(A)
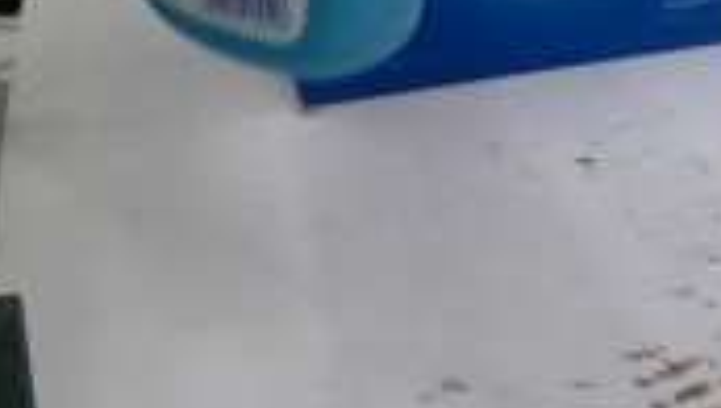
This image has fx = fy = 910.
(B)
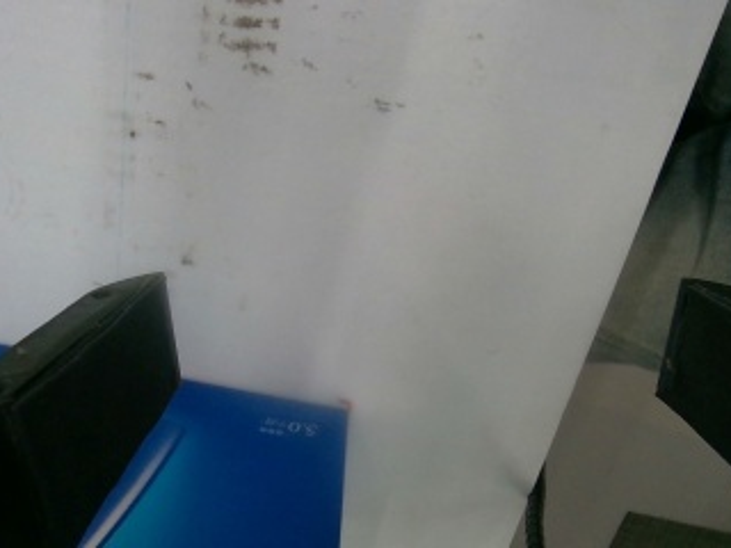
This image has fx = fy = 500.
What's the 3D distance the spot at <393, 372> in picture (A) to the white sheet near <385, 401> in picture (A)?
0.013 metres

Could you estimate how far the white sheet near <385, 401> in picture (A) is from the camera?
0.300 metres

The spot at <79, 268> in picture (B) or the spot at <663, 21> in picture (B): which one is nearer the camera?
the spot at <663, 21> in picture (B)

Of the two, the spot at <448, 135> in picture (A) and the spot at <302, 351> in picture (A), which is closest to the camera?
the spot at <302, 351> in picture (A)

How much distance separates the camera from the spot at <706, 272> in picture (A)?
0.340 metres

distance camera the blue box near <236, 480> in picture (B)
0.251 metres

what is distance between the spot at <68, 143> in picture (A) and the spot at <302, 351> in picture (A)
0.185 metres

